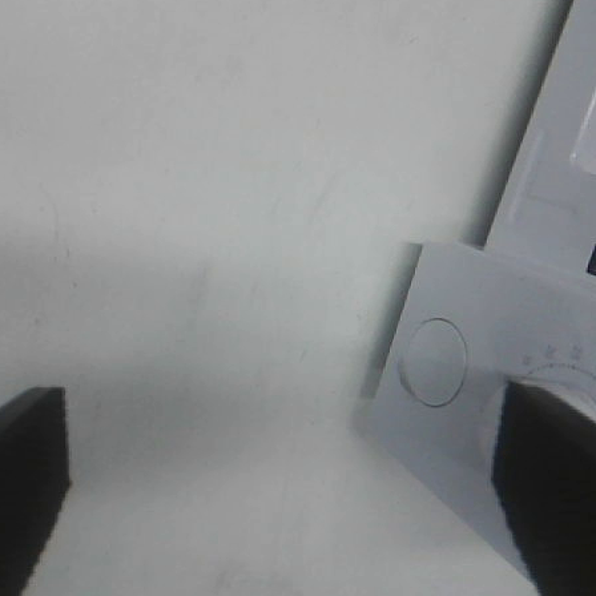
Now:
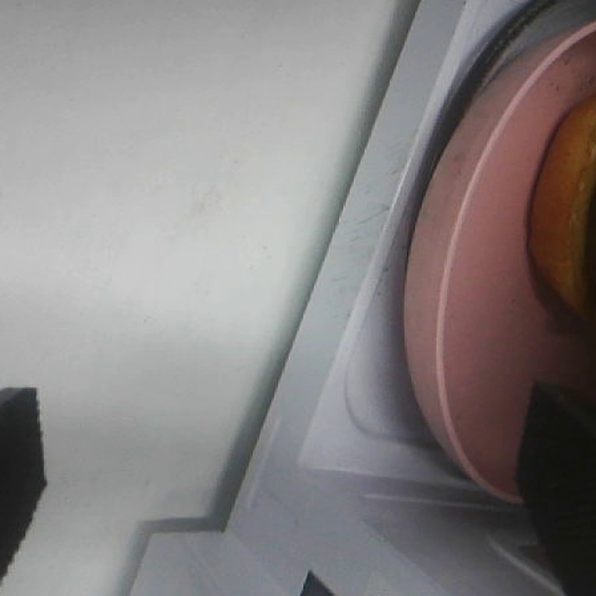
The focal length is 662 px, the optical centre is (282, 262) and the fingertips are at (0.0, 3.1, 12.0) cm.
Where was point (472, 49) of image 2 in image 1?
out of view
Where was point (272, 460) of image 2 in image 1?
[537, 166]
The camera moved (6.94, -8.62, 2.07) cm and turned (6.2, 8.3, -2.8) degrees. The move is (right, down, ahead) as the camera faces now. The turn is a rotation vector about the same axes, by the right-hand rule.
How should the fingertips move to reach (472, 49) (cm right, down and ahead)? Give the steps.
Match in image 1: out of view, so can't triangulate
Depth by eye ~ 27.6 cm
Right of the camera = (x - centre x) * depth / focal length = (472 - 282) * 27.6 / 662 = 7.9 cm
Down from the camera = (y - centre y) * depth / focal length = (49 - 262) * 27.6 / 662 = -8.9 cm
Offset = (right, down, depth) - fingertips = (7.9, -8.9, 27.6) - (0.0, 3.1, 12.0) = (7.9, -12.0, 15.6) cm
Would the fingertips close on that exact spot? no
